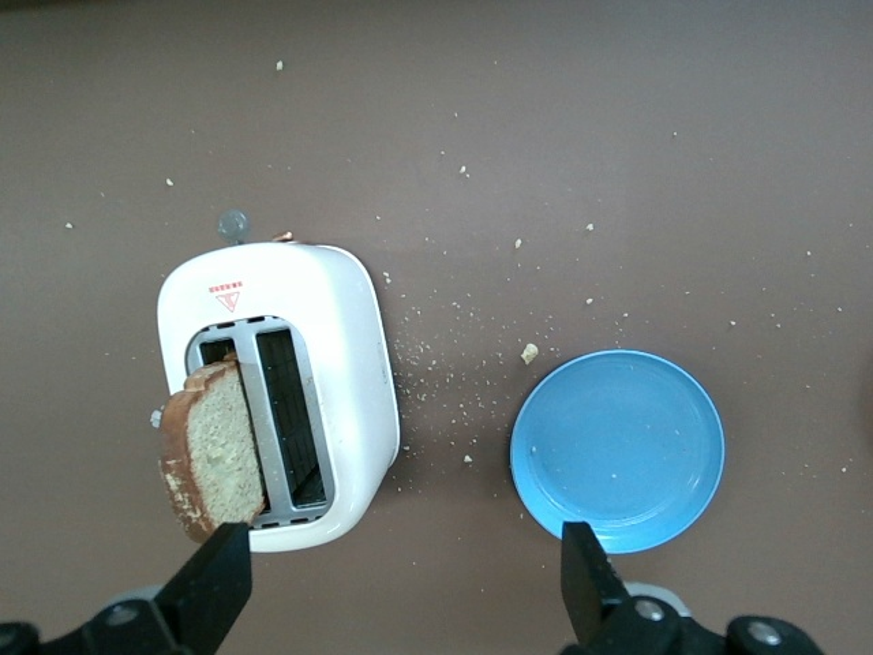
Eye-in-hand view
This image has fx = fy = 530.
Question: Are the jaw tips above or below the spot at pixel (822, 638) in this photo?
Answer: Above

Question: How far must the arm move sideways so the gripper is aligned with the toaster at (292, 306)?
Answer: Left 9.0 centimeters

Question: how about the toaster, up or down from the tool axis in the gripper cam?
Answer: Up

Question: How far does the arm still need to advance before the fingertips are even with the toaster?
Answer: Approximately 19.8 centimeters

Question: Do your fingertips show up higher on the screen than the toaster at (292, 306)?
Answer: No

